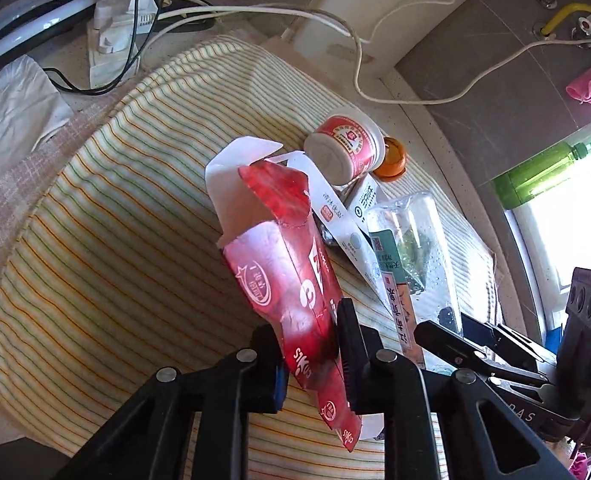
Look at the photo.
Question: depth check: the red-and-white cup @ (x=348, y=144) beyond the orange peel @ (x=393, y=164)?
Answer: No

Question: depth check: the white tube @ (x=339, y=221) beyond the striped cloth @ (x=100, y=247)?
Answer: Yes

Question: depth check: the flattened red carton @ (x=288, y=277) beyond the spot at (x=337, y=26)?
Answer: No

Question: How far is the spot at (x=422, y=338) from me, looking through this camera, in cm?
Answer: Close to 15.5 cm.

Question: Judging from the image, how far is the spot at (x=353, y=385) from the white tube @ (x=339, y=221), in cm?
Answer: Straight line: 13.9 cm.

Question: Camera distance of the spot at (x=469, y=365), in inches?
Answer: It's 4.8 in away.

